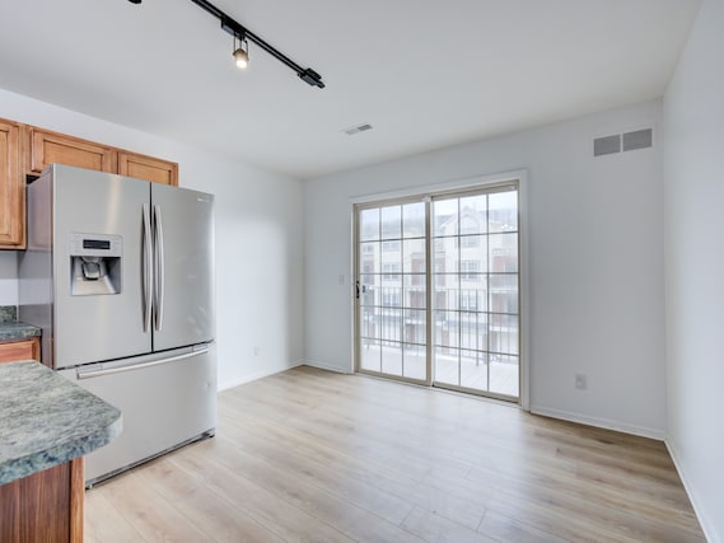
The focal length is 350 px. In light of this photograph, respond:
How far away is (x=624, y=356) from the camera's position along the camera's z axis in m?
2.79

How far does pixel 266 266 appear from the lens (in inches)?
171

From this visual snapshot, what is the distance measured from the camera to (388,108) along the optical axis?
9.20ft

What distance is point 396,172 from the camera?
4.07 m

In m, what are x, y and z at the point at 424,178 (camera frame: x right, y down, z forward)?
(0.68, -1.02, 3.85)

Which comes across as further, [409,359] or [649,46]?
[409,359]

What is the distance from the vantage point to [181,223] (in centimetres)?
260

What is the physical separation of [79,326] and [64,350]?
0.49ft

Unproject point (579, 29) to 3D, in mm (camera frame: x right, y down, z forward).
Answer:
(1186, -1319, 1916)

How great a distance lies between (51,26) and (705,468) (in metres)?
4.10

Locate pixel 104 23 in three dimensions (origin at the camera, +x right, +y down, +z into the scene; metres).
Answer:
(-1.33, -1.29, 1.80)

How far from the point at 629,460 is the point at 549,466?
1.87ft

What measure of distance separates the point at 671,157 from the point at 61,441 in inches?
135

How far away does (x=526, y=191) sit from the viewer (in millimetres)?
3200

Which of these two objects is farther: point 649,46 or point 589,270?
point 589,270

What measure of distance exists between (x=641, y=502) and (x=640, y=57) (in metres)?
2.63

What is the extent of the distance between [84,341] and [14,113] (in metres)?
1.77

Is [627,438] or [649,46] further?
[627,438]

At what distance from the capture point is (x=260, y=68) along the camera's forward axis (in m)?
2.21

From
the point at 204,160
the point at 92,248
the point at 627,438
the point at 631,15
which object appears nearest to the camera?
the point at 631,15

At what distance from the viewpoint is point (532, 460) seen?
94.0 inches

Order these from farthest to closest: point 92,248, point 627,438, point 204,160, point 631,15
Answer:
point 204,160 → point 627,438 → point 92,248 → point 631,15

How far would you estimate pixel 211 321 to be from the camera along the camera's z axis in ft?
9.27
